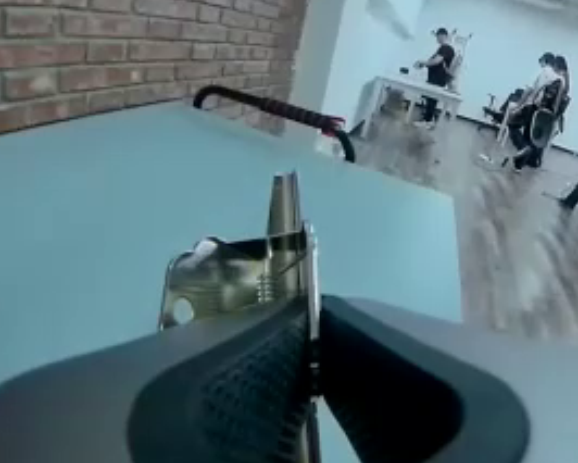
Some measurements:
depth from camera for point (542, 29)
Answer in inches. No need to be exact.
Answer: 149 inches
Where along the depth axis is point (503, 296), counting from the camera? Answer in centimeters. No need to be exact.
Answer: 160 centimeters
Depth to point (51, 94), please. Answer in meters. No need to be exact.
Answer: 0.55 meters
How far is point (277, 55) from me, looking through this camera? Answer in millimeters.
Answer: 1314 millimeters
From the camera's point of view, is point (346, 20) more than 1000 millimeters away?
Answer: yes
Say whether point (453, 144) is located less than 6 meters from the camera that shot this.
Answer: yes
